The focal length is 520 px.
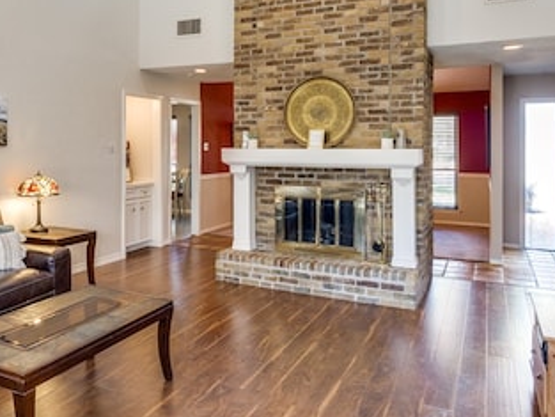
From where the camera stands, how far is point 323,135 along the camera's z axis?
17.9ft

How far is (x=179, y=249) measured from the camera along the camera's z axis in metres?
7.02

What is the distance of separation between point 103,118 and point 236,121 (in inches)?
60.7

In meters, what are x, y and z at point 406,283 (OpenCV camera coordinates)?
(1.08, 0.63, 5.01)

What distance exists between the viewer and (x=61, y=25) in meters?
4.96

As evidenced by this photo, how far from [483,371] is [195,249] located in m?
4.11

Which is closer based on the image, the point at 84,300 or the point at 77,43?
the point at 84,300

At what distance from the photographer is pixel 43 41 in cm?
477

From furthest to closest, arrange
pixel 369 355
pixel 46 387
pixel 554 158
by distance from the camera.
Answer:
pixel 554 158
pixel 369 355
pixel 46 387

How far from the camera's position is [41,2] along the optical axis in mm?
4706

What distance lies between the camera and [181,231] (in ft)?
25.8

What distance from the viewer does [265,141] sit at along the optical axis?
574 cm

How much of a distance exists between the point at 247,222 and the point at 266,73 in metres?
1.64

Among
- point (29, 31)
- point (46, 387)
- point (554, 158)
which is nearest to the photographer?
point (46, 387)

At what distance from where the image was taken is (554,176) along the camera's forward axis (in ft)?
26.2

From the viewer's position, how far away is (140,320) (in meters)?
2.87

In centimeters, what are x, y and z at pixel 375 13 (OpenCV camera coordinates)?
(92, -193, 523)

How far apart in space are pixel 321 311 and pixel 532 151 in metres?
4.72

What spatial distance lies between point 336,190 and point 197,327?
2.19m

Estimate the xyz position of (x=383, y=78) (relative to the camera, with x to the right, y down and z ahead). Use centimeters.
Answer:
(100, -128, 530)

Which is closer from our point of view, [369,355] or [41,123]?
[369,355]

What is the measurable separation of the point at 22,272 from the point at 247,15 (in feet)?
12.0

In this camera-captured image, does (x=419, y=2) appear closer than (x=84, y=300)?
No
